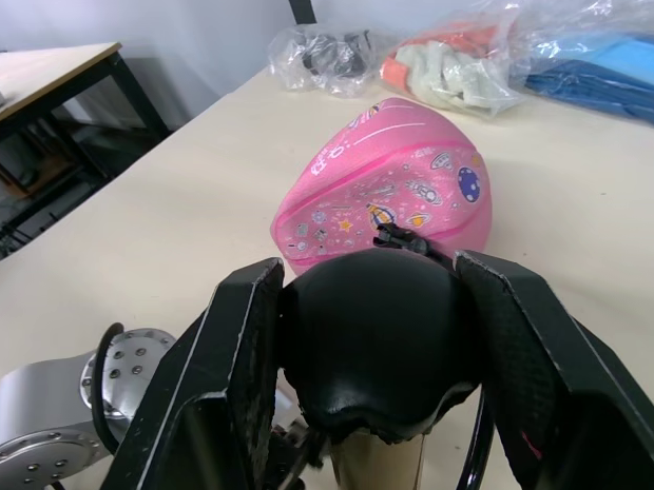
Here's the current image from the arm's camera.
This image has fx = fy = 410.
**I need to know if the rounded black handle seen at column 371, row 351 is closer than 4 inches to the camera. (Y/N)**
Y

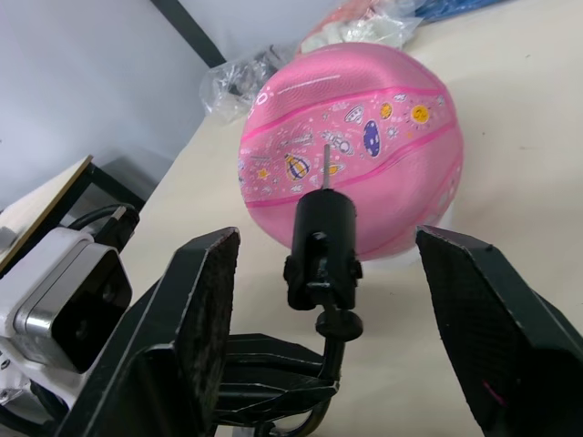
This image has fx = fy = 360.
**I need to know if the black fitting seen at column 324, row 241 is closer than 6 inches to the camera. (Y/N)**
Y

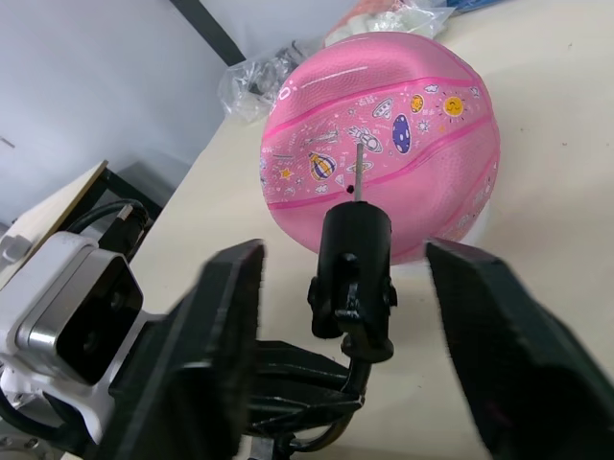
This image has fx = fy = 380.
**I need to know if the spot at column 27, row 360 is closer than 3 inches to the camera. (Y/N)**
N

